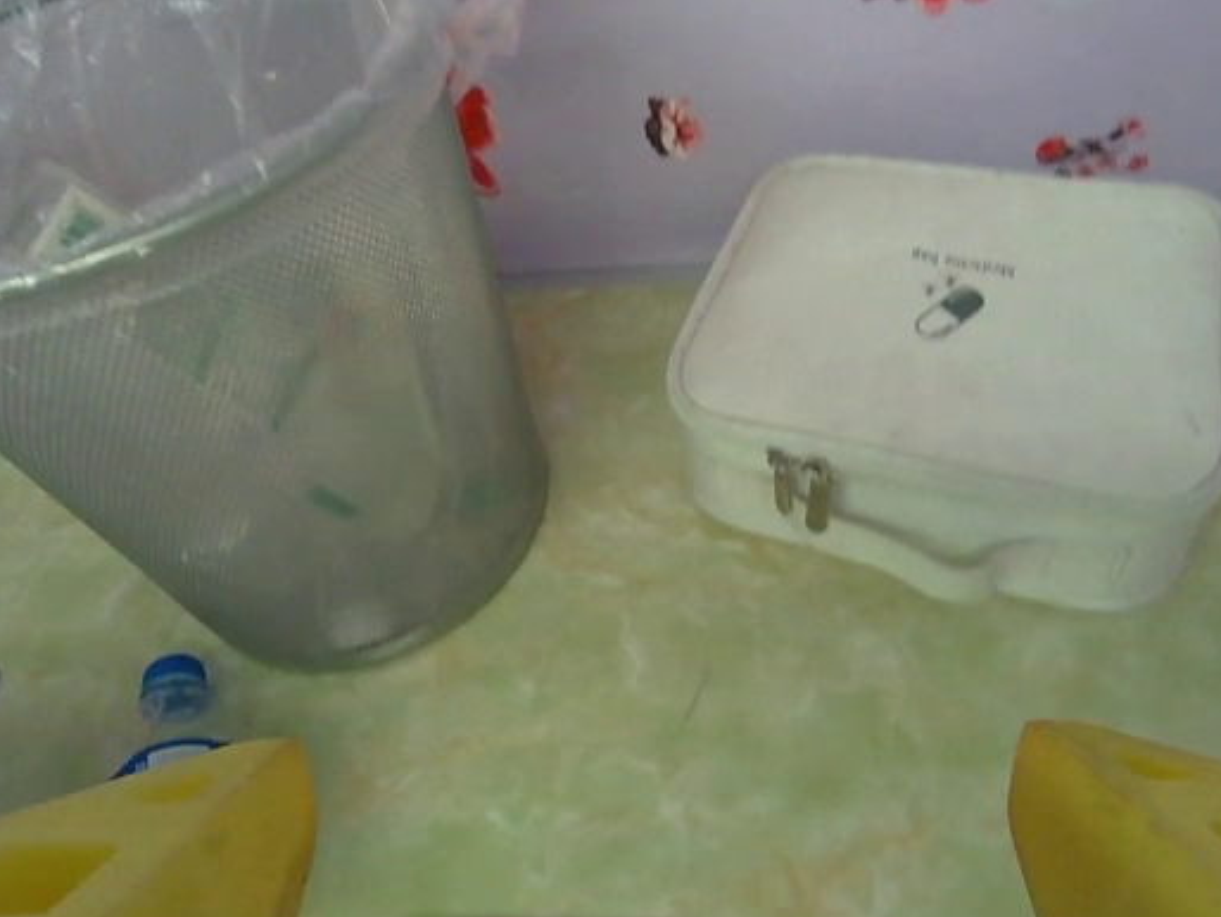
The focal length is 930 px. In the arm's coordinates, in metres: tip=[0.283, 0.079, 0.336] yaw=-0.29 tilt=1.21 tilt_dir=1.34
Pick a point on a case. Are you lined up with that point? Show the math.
Case: at (970, 378)
Going straight down, the gripper lands: below the image
Offset right in the image ≈ 0.114 m
Offset up in the image ≈ 0.271 m
Image right, in the arm's axes = (cos(yaw), sin(yaw)) = (cos(-0.29), sin(-0.29)) = (0.958, -0.286)
Image up, in the arm's axes = (-sin(yaw), cos(yaw)) = (0.286, 0.958)
Move = offset right * image right + offset up * image up = 0.114 * (0.958, -0.286) + 0.271 * (0.286, 0.958) = (0.187, 0.227) m
Goal = tip + move = (0.283, 0.079) + (0.187, 0.227) = (0.470, 0.306) m
Length of the move = sqrt(0.187^2 + 0.227^2) = 0.294 m
Lined up (within 0.02 m)? 0.294 >= 0.02, so no
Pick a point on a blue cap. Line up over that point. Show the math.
Blue cap: at (174, 682)
Going straight down, the gripper lands: below the image
Offset right in the image ≈ -0.290 m
Offset up in the image ≈ 0.188 m
Image right, in the arm's axes = (cos(yaw), sin(yaw)) = (cos(-0.29), sin(-0.29)) = (0.958, -0.286)
Image up, in the arm's axes = (-sin(yaw), cos(yaw)) = (0.286, 0.958)
Move = offset right * image right + offset up * image up = -0.290 * (0.958, -0.286) + 0.188 * (0.286, 0.958) = (-0.224, 0.263) m
Goal = tip + move = (0.283, 0.079) + (-0.224, 0.263) = (0.059, 0.342) m
Length of the move = sqrt((-0.224)^2 + 0.263^2) = 0.345 m
Lined up to begin with (within 0.02 m)? 0.345 >= 0.02, so no
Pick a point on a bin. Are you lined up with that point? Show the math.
Bin: at (186, 367)
Going straight down, the gripper lands: below the image
Offset right in the image ≈ -0.167 m
Offset up in the image ≈ 0.184 m
Image right, in the arm's axes = (cos(yaw), sin(yaw)) = (cos(-0.29), sin(-0.29)) = (0.958, -0.286)
Image up, in the arm's axes = (-sin(yaw), cos(yaw)) = (0.286, 0.958)
Move = offset right * image right + offset up * image up = -0.167 * (0.958, -0.286) + 0.184 * (0.286, 0.958) = (-0.107, 0.224) m
Goal = tip + move = (0.283, 0.079) + (-0.107, 0.224) = (0.176, 0.303) m
Length of the move = sqrt((-0.107)^2 + 0.224^2) = 0.248 m
Lined up (within 0.02 m)? 0.248 >= 0.02, so no
